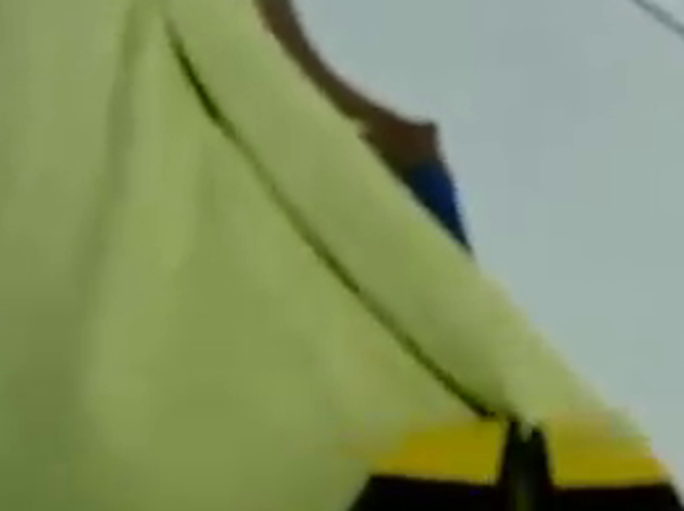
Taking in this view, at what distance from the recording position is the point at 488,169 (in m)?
0.173

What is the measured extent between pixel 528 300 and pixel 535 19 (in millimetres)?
153

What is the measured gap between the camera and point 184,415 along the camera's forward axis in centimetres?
12.3

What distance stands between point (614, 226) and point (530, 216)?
29mm

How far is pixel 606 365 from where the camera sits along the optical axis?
0.135 m

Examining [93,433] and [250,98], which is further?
[250,98]

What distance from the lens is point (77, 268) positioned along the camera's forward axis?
14.5 cm

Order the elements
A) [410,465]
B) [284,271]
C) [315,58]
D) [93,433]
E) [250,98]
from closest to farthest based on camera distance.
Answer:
[410,465], [93,433], [284,271], [250,98], [315,58]

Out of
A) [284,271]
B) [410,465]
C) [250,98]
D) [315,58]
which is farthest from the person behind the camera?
[315,58]

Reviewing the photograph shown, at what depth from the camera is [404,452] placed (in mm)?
102

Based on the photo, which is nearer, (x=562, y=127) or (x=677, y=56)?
(x=562, y=127)

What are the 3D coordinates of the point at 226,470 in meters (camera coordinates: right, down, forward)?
(-0.028, 0.048, 0.117)

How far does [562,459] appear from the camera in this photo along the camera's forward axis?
9.1 cm

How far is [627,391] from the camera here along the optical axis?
5.14 inches

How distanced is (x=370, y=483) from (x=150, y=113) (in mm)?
139

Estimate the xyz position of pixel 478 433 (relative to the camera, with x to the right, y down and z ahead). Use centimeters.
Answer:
(2.5, 3.6, 10.5)

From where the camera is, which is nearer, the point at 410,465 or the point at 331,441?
the point at 410,465

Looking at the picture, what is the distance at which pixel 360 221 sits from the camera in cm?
14.4

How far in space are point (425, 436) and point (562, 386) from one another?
0.113 ft

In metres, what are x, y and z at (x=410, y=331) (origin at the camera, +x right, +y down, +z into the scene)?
(0.015, 0.018, 0.128)

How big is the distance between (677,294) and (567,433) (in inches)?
3.09

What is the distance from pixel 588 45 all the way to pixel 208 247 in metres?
0.190

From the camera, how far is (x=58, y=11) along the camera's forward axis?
0.698 ft
